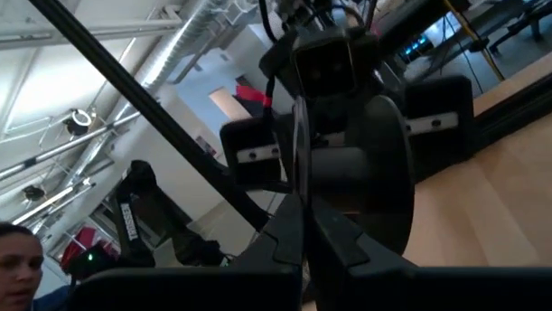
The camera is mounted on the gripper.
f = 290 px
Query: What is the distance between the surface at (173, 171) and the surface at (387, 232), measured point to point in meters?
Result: 4.160
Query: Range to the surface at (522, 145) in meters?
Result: 0.405
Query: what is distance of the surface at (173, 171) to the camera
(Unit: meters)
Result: 4.017
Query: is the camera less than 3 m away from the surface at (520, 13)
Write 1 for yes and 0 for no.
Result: 1
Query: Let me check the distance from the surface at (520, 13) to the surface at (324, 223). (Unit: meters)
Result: 2.736
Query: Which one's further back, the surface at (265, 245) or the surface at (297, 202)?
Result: surface at (297, 202)
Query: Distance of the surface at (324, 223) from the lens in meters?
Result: 0.080
